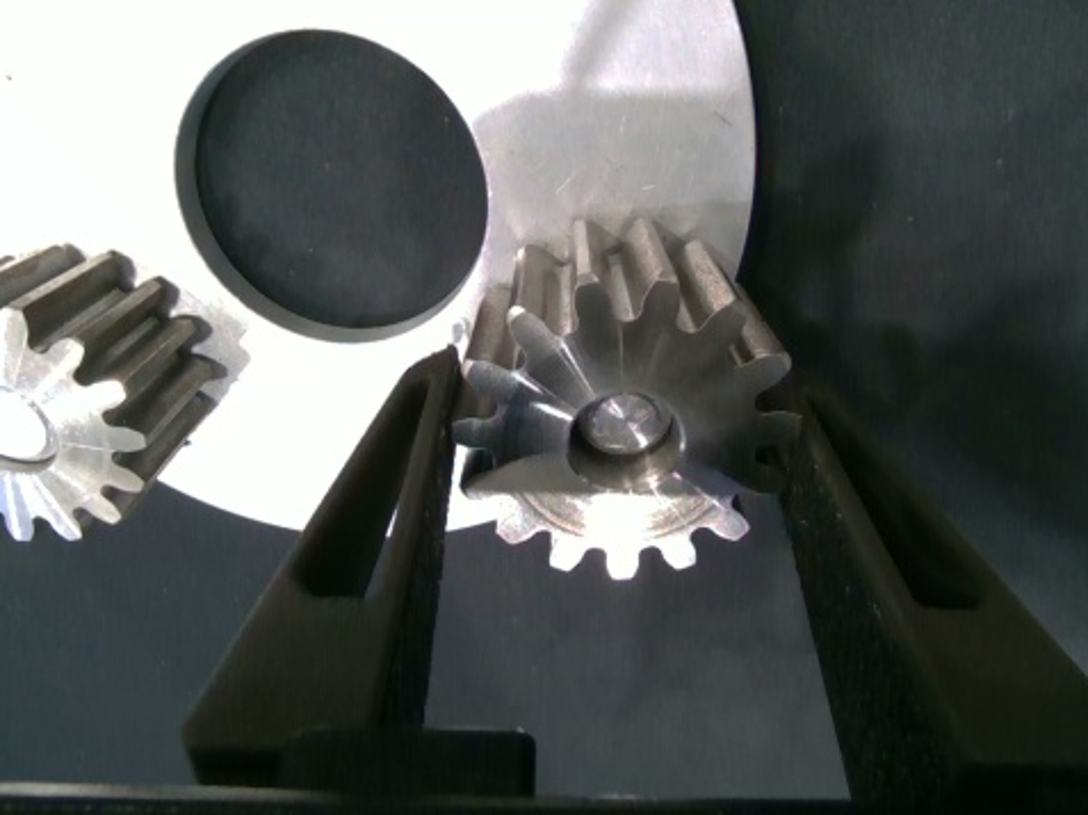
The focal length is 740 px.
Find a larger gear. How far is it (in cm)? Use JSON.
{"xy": [605, 439], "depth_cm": 10.8}
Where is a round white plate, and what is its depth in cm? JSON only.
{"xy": [49, 131], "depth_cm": 11.8}
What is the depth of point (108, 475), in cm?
11.3
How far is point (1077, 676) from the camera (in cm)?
7.0
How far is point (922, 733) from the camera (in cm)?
6.9
